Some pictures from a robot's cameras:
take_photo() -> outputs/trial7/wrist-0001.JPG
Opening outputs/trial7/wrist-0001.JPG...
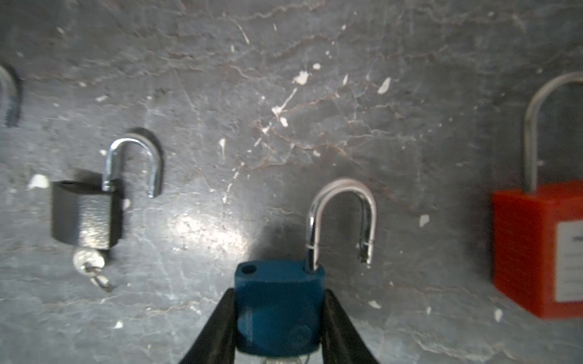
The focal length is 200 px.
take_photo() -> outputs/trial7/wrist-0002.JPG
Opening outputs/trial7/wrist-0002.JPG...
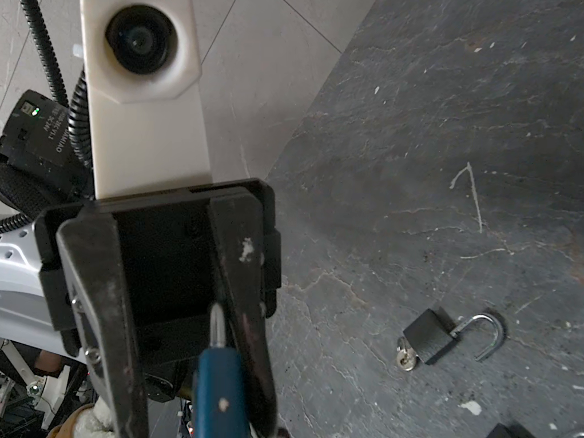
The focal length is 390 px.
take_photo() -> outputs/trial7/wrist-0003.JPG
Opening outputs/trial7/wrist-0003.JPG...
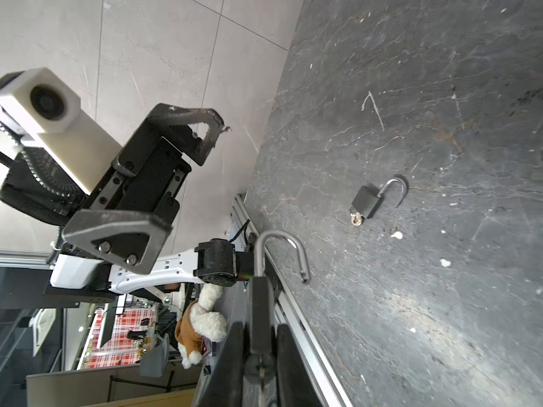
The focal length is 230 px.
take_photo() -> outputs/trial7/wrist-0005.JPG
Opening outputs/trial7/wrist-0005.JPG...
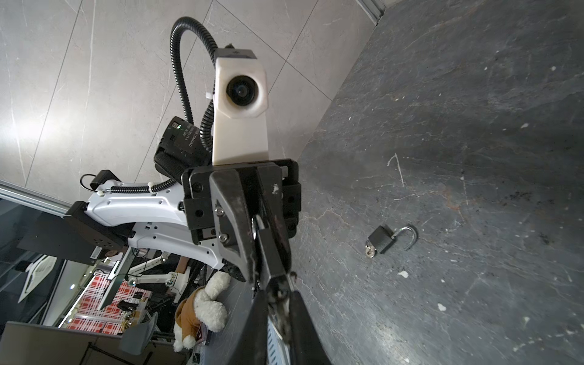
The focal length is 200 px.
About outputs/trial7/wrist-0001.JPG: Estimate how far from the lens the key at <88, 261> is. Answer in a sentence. Measured from the camera, the key at <88, 261> is 4.4 in away.
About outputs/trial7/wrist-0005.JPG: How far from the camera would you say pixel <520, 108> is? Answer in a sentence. From where the picture was taken, pixel <520, 108> is about 9.7 in away.
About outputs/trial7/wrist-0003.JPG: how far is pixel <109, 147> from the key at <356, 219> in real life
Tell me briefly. Straight-line distance, the key at <356, 219> to pixel <109, 147>: 11.5 in.
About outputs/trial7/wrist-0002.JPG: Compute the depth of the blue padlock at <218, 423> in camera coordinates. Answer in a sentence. Seen from the camera, the blue padlock at <218, 423> lies at a depth of 3.1 in.
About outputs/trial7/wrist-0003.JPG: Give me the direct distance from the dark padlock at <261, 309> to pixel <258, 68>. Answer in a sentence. A string stretched from the dark padlock at <261, 309> to pixel <258, 68> would measure 27.8 in.
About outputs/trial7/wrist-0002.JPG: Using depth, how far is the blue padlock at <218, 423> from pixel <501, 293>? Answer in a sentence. Measured in 3D, the distance from the blue padlock at <218, 423> to pixel <501, 293> is 11.1 in.
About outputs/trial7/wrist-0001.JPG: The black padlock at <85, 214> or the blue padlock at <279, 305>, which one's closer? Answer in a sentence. Of the blue padlock at <279, 305> and the black padlock at <85, 214>, the shallower in depth is the blue padlock.
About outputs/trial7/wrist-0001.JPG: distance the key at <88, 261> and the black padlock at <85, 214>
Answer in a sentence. The distance separating the key at <88, 261> and the black padlock at <85, 214> is roughly 1.2 in.
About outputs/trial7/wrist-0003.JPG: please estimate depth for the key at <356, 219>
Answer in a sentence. The camera sees the key at <356, 219> at a depth of 12.5 in.
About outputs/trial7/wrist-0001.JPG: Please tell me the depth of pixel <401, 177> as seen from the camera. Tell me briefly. The depth at pixel <401, 177> is 3.8 in.
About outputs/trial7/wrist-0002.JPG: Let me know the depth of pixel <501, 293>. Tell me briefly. The camera is separated from pixel <501, 293> by 12.1 in.
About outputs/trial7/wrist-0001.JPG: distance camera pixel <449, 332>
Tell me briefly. The depth of pixel <449, 332> is 4.1 in.
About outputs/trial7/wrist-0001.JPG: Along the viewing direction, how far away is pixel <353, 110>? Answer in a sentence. Relative to the camera, pixel <353, 110> sits at a depth of 3.7 in.
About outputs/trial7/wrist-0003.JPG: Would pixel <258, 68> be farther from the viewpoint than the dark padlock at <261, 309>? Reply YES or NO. YES
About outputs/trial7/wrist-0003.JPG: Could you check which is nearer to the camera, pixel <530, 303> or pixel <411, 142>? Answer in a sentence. Of the two, pixel <530, 303> and pixel <411, 142>, the one nearest the camera is pixel <530, 303>.
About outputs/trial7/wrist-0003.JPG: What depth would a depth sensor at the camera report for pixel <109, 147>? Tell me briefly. The z-distance from the camera to pixel <109, 147> is 7.5 in.
